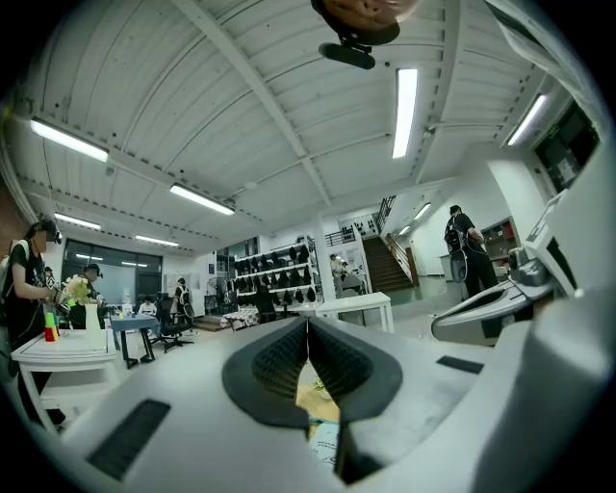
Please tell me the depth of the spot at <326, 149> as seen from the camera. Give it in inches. Looks like 76.3 in.
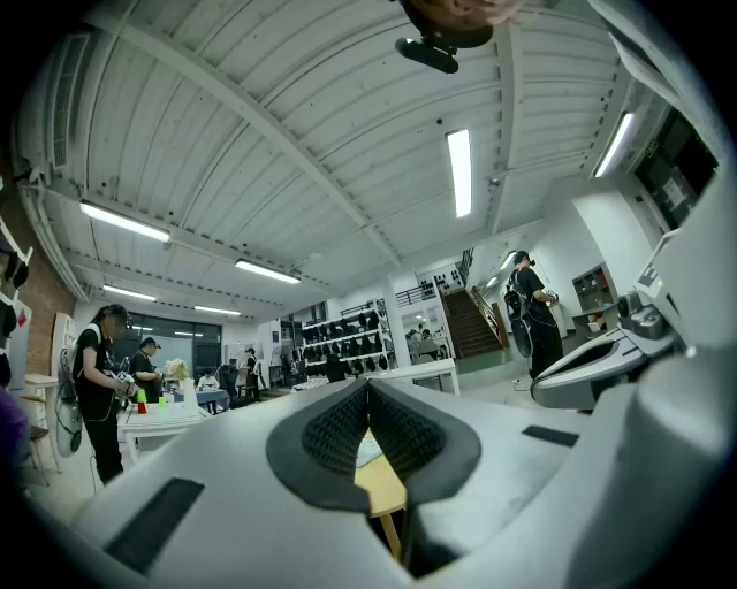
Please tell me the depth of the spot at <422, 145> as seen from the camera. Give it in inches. Looks like 57.4 in.
